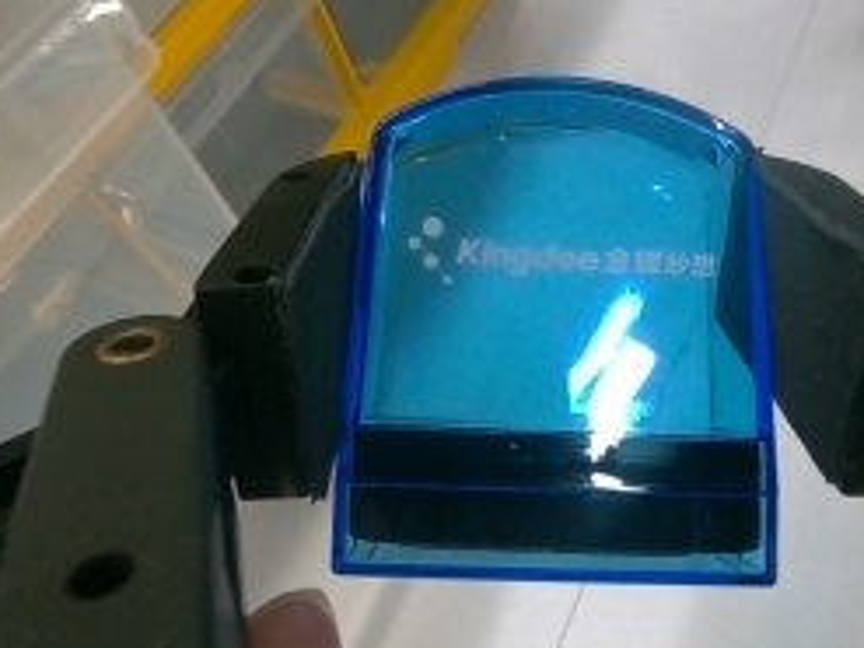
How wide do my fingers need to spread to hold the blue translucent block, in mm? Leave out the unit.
51

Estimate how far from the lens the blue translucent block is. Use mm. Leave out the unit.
92

